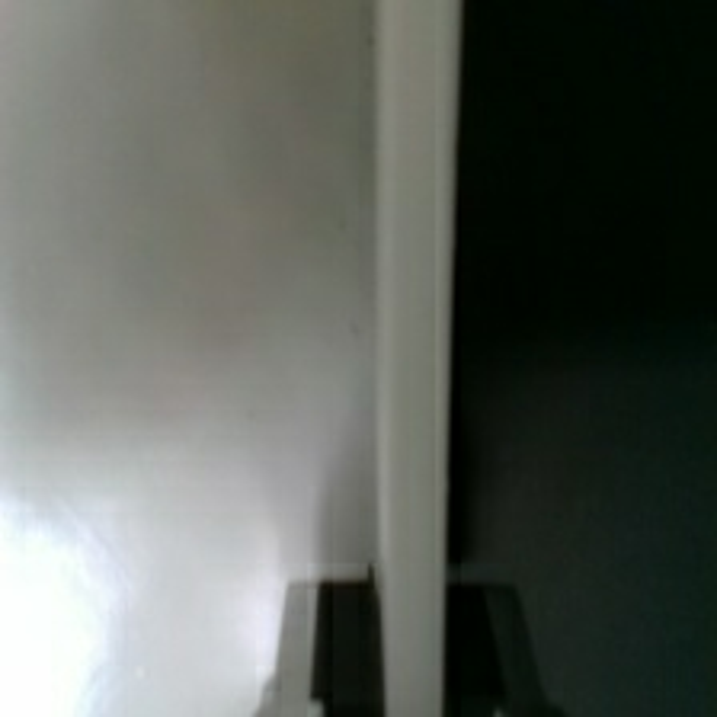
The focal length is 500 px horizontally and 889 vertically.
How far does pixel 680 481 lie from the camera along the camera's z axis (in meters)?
0.11

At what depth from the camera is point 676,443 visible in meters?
0.11

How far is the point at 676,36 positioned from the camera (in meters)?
0.09

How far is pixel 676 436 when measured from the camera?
0.348ft
